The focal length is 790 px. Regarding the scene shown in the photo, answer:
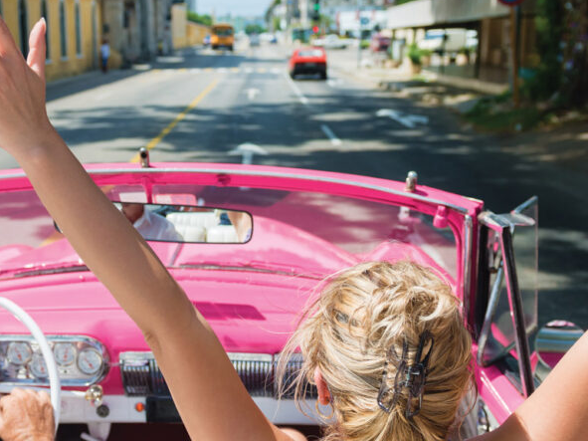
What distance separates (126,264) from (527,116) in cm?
1747

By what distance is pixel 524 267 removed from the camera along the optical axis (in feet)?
20.4

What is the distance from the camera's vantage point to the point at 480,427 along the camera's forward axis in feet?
7.83

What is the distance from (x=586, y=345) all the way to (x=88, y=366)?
164 cm

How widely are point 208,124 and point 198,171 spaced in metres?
15.6

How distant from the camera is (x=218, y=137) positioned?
15.8m

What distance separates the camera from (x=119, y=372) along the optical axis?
8.40ft

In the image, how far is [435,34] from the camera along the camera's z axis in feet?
209

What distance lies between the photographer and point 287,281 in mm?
2883

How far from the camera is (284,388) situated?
2.56 metres

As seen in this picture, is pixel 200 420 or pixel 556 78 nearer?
pixel 200 420

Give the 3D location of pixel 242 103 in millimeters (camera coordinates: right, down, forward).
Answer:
(-1633, -3641, 24546)

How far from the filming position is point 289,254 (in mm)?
3119

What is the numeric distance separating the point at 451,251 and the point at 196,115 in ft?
58.4

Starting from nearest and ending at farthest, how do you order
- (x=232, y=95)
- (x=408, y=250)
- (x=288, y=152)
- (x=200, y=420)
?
(x=200, y=420), (x=408, y=250), (x=288, y=152), (x=232, y=95)

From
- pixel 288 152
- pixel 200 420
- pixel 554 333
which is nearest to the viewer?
pixel 200 420

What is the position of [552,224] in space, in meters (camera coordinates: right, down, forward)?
(2.66, 0.04, 8.64)

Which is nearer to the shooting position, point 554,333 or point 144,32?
point 554,333

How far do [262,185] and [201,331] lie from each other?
1.60 meters

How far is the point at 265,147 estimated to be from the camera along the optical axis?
47.4ft

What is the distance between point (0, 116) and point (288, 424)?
6.53ft

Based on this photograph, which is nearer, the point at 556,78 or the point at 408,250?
the point at 408,250

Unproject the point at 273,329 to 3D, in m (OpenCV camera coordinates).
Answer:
(-0.07, 0.35, 2.60)
